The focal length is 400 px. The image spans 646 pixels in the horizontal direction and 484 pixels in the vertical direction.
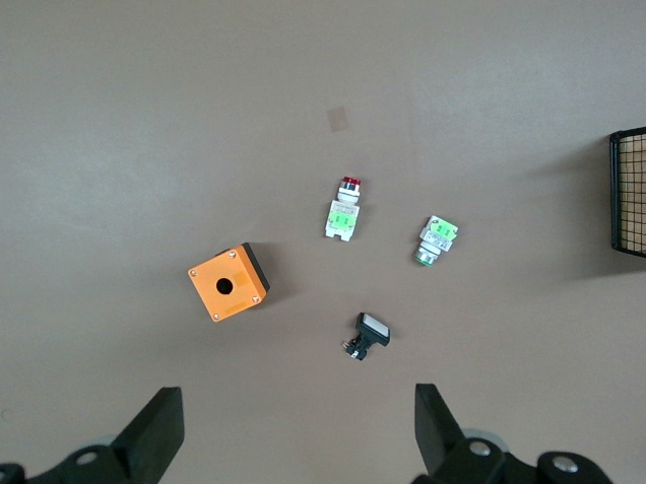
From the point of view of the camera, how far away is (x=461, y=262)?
54.7cm

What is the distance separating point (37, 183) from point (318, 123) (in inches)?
16.14

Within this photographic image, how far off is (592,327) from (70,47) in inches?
32.23

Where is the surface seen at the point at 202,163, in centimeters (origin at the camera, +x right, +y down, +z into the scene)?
(-16.6, -10.8, 54.4)

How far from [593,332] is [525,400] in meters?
0.138

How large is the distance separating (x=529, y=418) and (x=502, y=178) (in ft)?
1.185

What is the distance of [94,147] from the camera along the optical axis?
0.548m

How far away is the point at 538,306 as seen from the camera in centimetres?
55.2

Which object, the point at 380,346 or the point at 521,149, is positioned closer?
the point at 521,149

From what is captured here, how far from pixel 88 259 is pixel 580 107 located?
710 millimetres

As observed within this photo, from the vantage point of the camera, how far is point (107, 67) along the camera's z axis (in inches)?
20.87

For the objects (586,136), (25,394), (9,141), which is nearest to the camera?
(586,136)

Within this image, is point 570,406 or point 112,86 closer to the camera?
point 112,86

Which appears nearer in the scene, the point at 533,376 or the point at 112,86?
the point at 112,86

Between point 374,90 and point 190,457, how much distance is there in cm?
61.7

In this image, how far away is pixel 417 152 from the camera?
20.74 inches

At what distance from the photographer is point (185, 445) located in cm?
61.6

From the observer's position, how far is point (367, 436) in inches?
23.51

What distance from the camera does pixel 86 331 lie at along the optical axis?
1.945ft

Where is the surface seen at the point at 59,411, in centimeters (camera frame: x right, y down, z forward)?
(-41.6, 26.8, 61.7)

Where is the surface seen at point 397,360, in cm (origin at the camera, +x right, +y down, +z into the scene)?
(11.0, 17.5, 57.5)

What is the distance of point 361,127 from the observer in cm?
52.6

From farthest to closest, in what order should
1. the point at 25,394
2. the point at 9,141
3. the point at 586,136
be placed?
the point at 25,394, the point at 9,141, the point at 586,136
